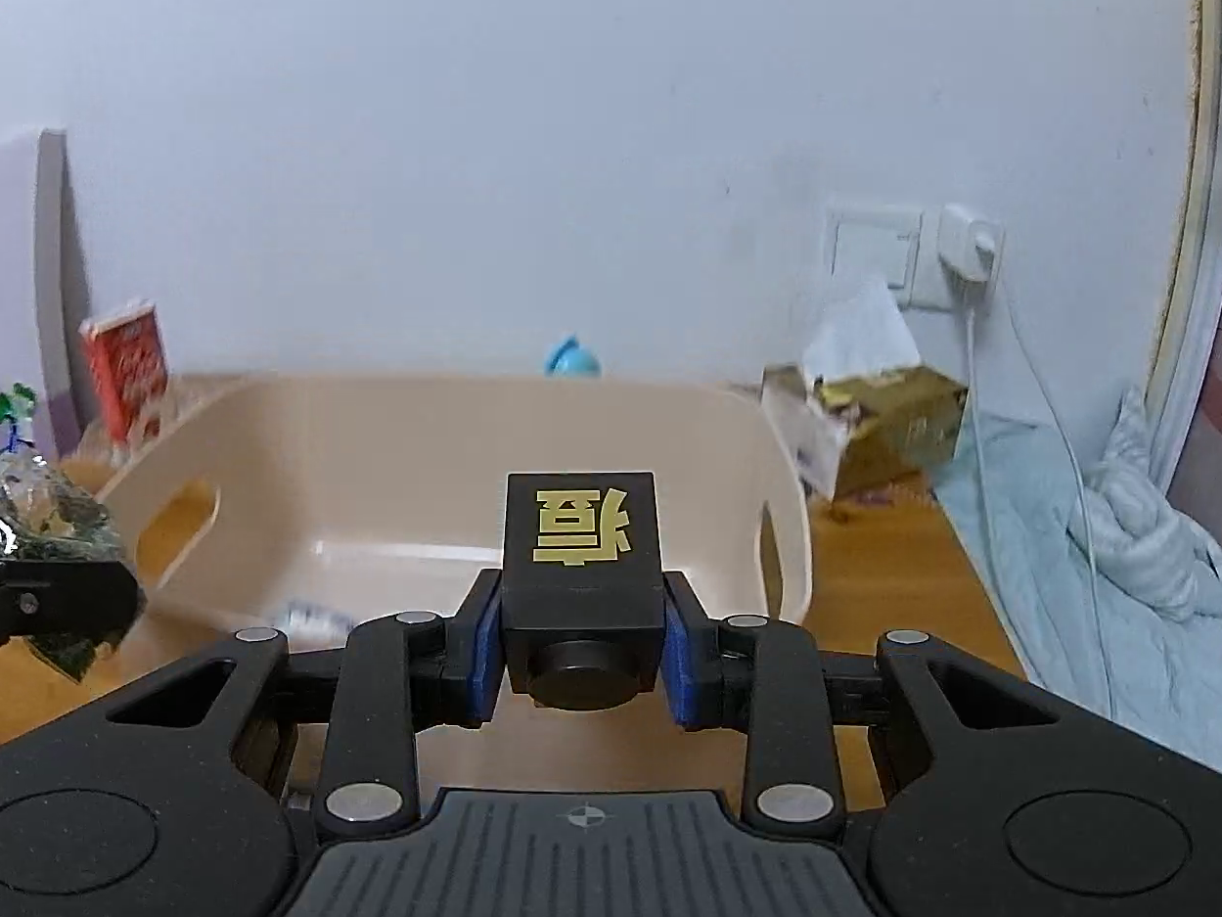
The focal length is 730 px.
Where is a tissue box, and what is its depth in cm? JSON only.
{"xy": [897, 424], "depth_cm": 47.5}
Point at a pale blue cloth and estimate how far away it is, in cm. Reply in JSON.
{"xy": [1175, 636], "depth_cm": 40.9}
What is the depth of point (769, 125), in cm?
55.8
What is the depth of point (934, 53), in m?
0.509
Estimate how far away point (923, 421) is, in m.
0.487
